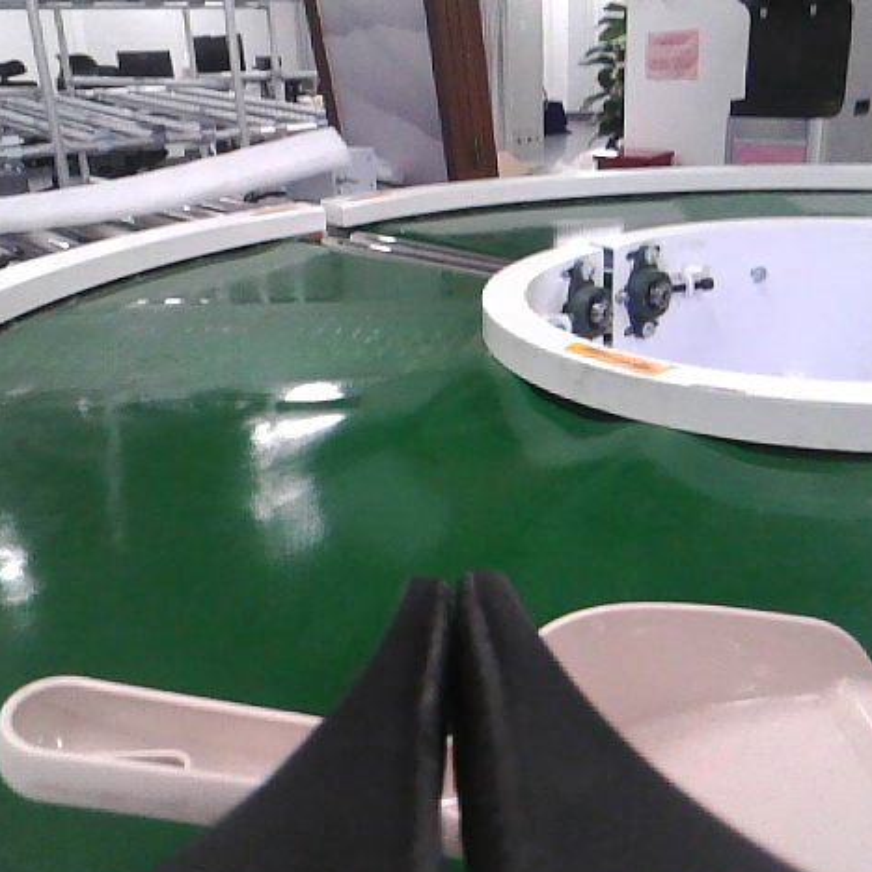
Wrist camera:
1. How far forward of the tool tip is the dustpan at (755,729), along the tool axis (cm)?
17.3
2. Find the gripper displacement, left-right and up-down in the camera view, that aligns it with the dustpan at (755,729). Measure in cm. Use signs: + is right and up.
[+11.7, -16.6]
